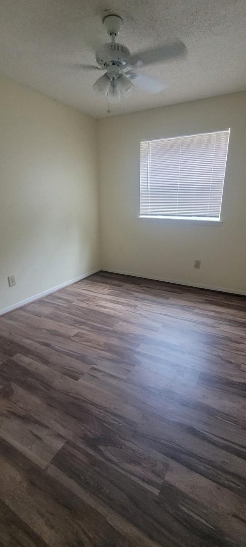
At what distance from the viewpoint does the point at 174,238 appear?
3.43m

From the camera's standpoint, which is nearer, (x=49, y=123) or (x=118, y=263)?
(x=49, y=123)

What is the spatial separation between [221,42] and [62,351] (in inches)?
108

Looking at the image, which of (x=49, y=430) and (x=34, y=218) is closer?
(x=49, y=430)

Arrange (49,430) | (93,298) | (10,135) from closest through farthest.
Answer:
(49,430)
(10,135)
(93,298)

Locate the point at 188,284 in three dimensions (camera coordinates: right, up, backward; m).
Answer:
(0.98, -0.17, -3.51)

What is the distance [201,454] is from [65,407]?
0.83m

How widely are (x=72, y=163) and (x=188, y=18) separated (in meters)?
2.09

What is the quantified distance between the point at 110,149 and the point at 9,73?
1.64 m

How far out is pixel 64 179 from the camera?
3185 millimetres

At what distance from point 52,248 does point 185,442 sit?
2640 mm

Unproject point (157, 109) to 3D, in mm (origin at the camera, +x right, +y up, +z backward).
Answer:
(457, 2170, -3099)

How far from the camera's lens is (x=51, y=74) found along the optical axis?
2219 mm

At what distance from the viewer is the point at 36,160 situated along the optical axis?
276 centimetres

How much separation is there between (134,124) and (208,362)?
10.5 ft

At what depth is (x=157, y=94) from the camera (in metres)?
2.63

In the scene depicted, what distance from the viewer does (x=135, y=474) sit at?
115cm

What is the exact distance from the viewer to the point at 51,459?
121cm

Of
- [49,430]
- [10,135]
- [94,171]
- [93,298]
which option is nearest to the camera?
[49,430]

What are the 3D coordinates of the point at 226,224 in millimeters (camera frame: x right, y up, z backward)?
(1334, 638, -3031)

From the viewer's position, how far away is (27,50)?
6.07ft

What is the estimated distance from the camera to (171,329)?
238 centimetres

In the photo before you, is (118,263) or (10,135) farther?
(118,263)
